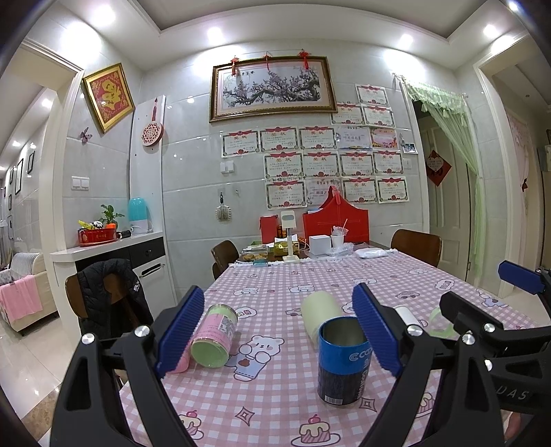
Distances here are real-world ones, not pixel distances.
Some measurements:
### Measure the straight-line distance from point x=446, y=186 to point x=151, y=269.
Somewhere around 2.93 m.

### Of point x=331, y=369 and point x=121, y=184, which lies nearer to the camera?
The nearer one is point x=331, y=369.

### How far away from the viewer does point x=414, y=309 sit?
Depth: 0.40 m.

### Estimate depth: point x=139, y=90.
1.40 m or so.

